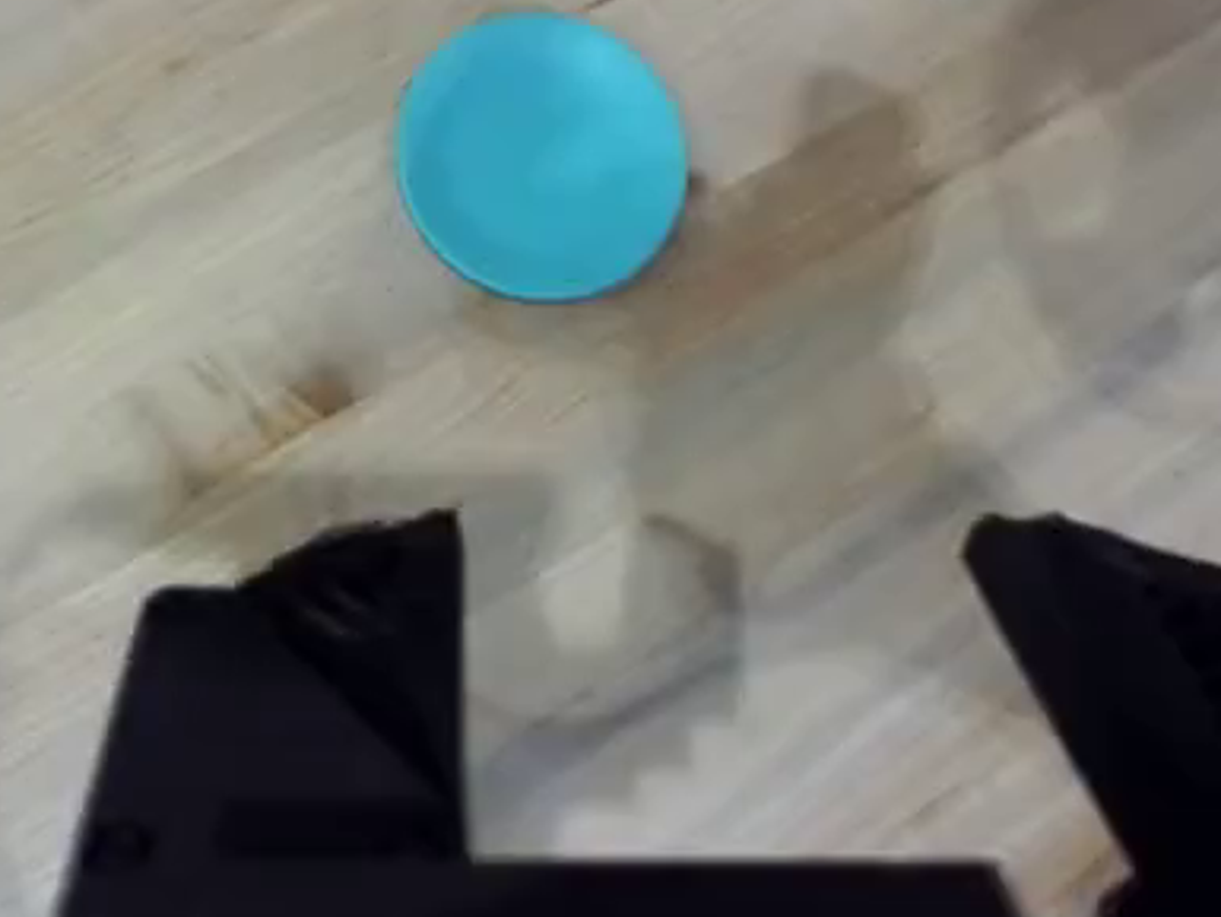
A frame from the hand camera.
1. Is the breadth of the light blue plate at 543,141 smaller than 0.15 metres? Return a boolean.
true
